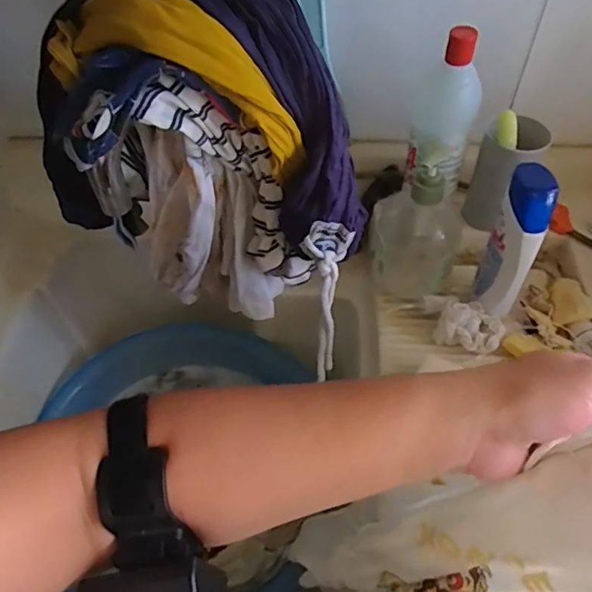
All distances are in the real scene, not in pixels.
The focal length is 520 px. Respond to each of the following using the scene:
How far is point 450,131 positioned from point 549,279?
0.692ft

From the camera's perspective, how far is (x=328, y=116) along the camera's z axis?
1.073 feet

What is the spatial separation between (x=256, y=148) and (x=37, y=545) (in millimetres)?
261

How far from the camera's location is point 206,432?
26.4 centimetres

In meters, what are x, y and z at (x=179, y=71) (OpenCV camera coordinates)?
(-0.068, -0.131, 0.298)

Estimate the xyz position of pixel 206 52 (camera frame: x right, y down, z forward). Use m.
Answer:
(-0.051, -0.140, 0.293)

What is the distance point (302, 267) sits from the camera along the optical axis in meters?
0.420

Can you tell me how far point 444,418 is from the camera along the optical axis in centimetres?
26.9

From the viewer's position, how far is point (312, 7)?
0.489 m

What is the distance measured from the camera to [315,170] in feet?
1.128

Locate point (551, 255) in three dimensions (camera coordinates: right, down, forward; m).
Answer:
(0.295, -0.048, 0.610)

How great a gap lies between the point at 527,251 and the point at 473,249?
0.518ft

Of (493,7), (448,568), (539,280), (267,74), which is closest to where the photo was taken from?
(267,74)

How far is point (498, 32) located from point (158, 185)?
403 mm

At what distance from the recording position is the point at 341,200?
35.1 centimetres

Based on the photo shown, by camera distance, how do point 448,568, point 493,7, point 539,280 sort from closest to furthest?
point 448,568 → point 493,7 → point 539,280

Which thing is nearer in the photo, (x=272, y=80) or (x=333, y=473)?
(x=333, y=473)

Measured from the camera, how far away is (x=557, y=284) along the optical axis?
57.2 cm

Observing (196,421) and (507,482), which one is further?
(507,482)

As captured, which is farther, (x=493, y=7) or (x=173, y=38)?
(x=493, y=7)

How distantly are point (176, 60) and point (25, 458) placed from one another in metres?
0.226

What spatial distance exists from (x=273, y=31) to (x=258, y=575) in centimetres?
53.0

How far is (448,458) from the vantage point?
0.278 metres
